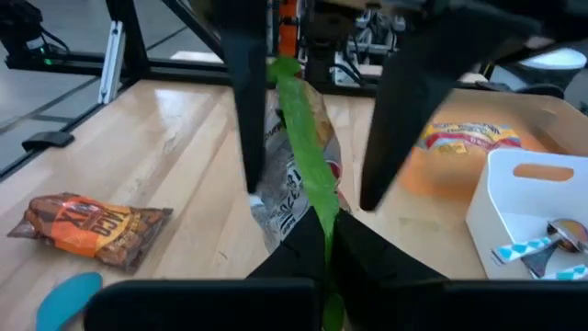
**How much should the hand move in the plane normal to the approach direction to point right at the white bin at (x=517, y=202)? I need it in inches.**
Shift 9.2 inches to the right and 3.8 inches down.

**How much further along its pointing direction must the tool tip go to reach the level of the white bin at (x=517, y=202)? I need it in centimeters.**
Still 19.5 centimeters.

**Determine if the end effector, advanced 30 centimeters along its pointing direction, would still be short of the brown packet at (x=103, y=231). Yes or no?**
No.

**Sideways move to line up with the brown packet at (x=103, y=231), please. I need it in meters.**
0.191 meters to the left, roughly.

